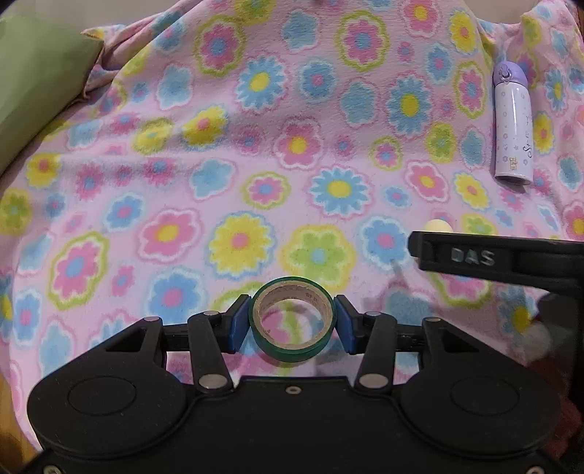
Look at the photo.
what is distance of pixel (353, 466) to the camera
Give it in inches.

1.4 in.

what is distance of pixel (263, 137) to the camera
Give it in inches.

12.1 in.

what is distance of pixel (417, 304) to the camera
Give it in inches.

7.4 in.

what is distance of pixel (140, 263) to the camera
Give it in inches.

7.9 in.

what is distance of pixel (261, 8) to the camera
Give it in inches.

9.4 in.

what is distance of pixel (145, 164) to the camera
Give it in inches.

10.2 in.

